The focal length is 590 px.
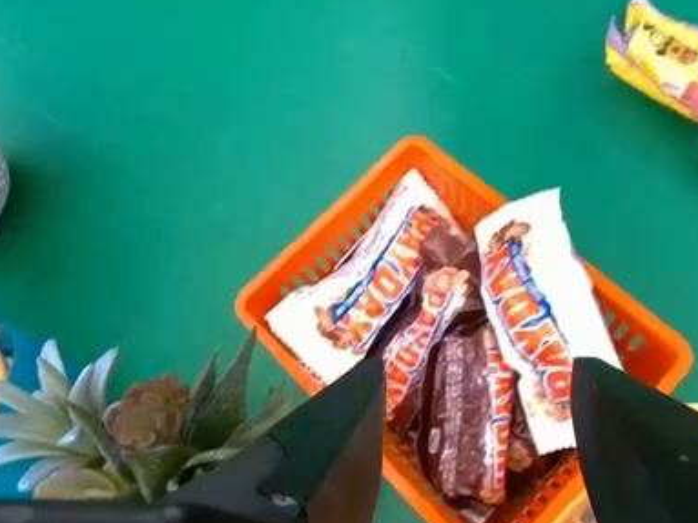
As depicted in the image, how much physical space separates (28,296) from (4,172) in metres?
0.08

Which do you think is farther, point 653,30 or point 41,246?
point 41,246

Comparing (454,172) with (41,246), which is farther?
(41,246)

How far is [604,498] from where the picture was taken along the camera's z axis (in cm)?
8.4

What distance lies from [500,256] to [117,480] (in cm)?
16.7

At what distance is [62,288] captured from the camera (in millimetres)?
358

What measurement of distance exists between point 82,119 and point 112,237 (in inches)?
3.74

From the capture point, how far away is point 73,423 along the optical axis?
0.23m

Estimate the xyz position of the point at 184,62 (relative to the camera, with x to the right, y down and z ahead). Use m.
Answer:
(-0.106, -0.130, 0.402)

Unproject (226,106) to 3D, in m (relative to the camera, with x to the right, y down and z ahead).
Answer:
(-0.075, -0.096, 0.380)

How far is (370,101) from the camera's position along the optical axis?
1.163ft

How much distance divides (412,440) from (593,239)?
13.6cm

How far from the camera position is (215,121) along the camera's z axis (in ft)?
1.24

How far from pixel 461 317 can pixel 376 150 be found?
0.14 metres

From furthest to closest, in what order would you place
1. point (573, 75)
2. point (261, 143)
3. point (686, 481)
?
1. point (261, 143)
2. point (573, 75)
3. point (686, 481)

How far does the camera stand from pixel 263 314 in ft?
0.85

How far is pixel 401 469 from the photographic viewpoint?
0.731ft

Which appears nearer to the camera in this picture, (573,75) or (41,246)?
(573,75)

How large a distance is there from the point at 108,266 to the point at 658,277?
0.987ft

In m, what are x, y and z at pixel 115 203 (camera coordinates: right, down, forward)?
(-0.140, -0.035, 0.372)

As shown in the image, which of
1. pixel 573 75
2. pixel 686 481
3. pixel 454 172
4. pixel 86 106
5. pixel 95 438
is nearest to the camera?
pixel 686 481

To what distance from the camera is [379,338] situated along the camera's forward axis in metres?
0.26

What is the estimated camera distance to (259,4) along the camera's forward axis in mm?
406
